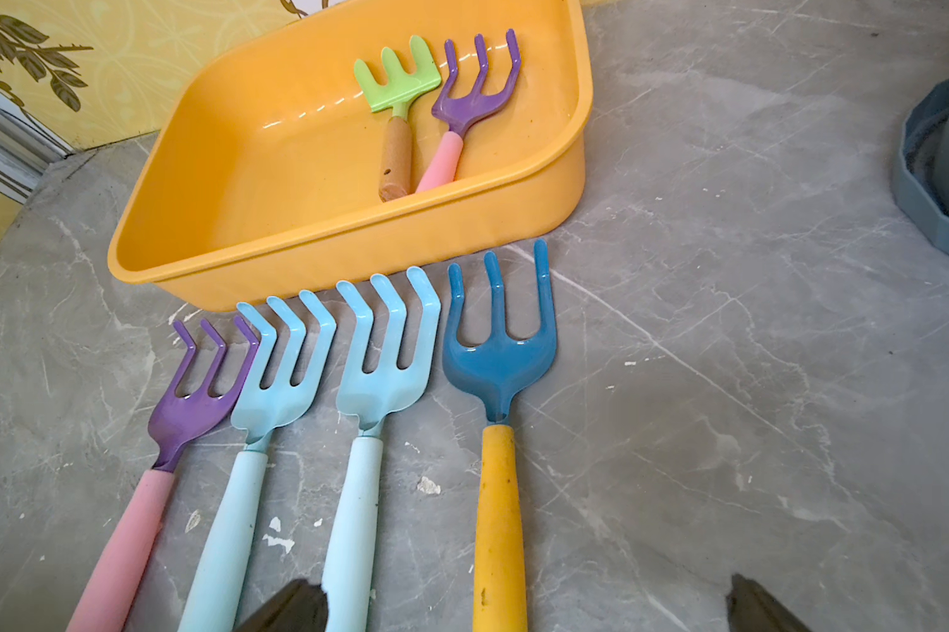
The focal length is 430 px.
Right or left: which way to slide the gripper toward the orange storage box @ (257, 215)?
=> left
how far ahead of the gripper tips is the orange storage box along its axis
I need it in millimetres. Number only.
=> 342
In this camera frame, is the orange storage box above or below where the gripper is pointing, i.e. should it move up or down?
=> up
